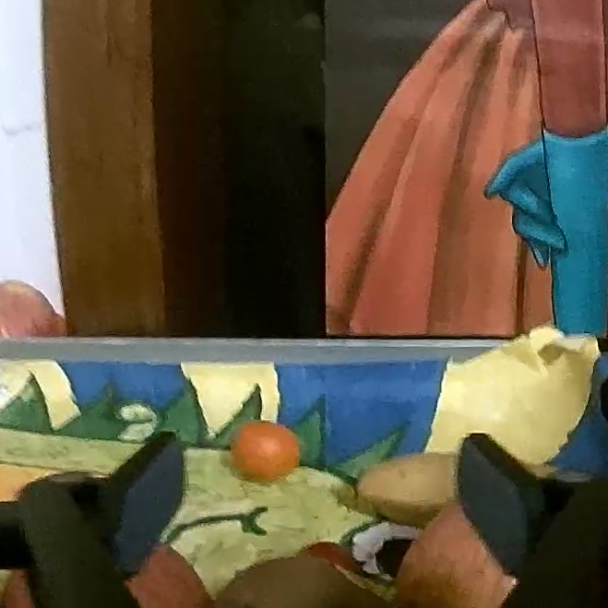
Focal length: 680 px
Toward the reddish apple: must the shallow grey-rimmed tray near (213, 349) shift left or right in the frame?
Left
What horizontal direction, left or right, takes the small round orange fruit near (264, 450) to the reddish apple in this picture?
Left
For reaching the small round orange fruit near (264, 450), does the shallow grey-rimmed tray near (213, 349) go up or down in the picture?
Down
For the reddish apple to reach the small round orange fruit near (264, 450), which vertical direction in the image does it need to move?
Down
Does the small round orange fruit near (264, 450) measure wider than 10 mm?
Yes
